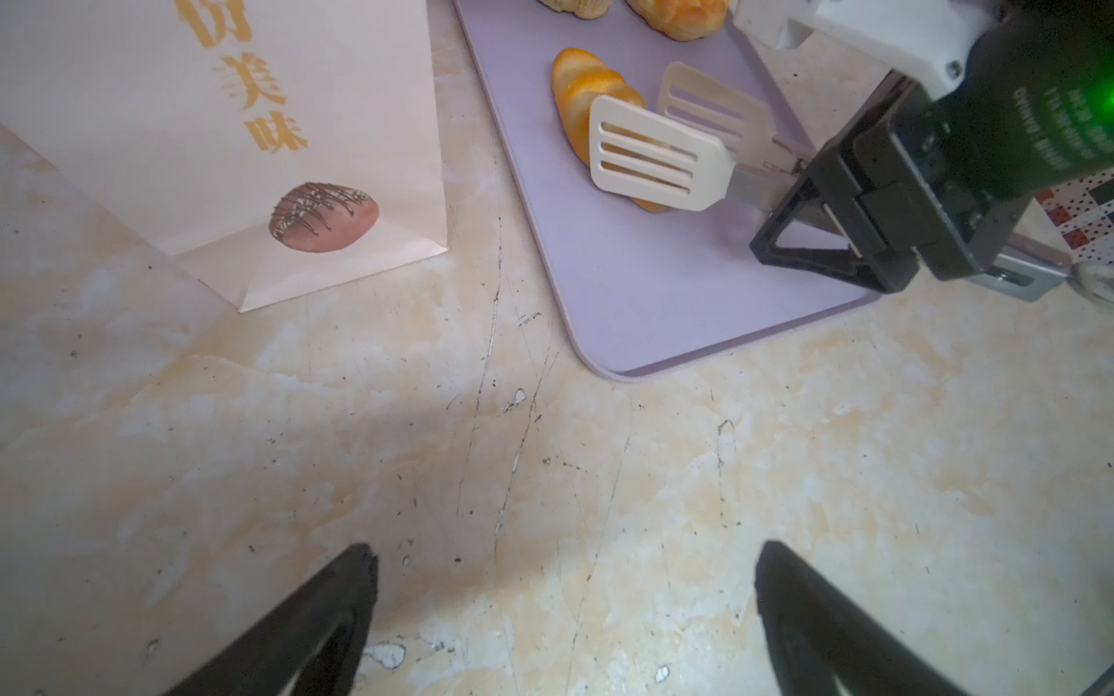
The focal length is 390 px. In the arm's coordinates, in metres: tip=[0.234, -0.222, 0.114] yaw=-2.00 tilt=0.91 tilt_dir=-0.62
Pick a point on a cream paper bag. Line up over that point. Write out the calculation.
Cream paper bag: at (191, 107)
Going straight down, the gripper lands at: (509, 552)
Error right in the picture ≈ -0.113 m
Error up in the picture ≈ 0.115 m
Picture right, in the arm's axes = (cos(yaw), sin(yaw)) = (cos(-2.00), sin(-2.00)) = (-0.416, -0.909)
Picture up, in the arm's axes = (-sin(yaw), cos(yaw)) = (0.909, -0.416)
Move = error right × picture right + error up × picture up = -0.113 × (-0.416, -0.909) + 0.115 × (0.909, -0.416) = (0.152, 0.055) m
Target = tip + move = (0.234, -0.222) + (0.152, 0.055) = (0.386, -0.167) m
Length of the move = √(0.152² + 0.055²) = 0.162 m
Already lined up (within 0.02 m)? 0.162 ≥ 0.02, so no
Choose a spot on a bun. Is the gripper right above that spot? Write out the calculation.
Bun: at (585, 78)
Going straight down, the gripper lands at: (509, 552)
Error right in the picture ≈ 0.030 m
Error up in the picture ≈ 0.264 m
Picture right, in the arm's axes = (cos(yaw), sin(yaw)) = (cos(-2.00), sin(-2.00)) = (-0.416, -0.909)
Picture up, in the arm's axes = (-sin(yaw), cos(yaw)) = (0.909, -0.416)
Move = error right × picture right + error up × picture up = 0.030 × (-0.416, -0.909) + 0.264 × (0.909, -0.416) = (0.227, -0.137) m
Target = tip + move = (0.234, -0.222) + (0.227, -0.137) = (0.461, -0.359) m
Length of the move = √(0.227² + (-0.137)²) = 0.265 m
Lined up (within 0.02 m)? 0.265 ≥ 0.02, so no
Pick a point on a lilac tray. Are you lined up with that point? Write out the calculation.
Lilac tray: at (663, 288)
Going straight down, the gripper lands at: (509, 552)
Error right in the picture ≈ 0.093 m
Error up in the picture ≈ 0.146 m
Picture right, in the arm's axes = (cos(yaw), sin(yaw)) = (cos(-2.00), sin(-2.00)) = (-0.416, -0.909)
Picture up, in the arm's axes = (-sin(yaw), cos(yaw)) = (0.909, -0.416)
Move = error right × picture right + error up × picture up = 0.093 × (-0.416, -0.909) + 0.146 × (0.909, -0.416) = (0.094, -0.145) m
Target = tip + move = (0.234, -0.222) + (0.094, -0.145) = (0.328, -0.367) m
Length of the move = √(0.094² + (-0.145)²) = 0.173 m
Lined up (within 0.02 m)? 0.173 ≥ 0.02, so no
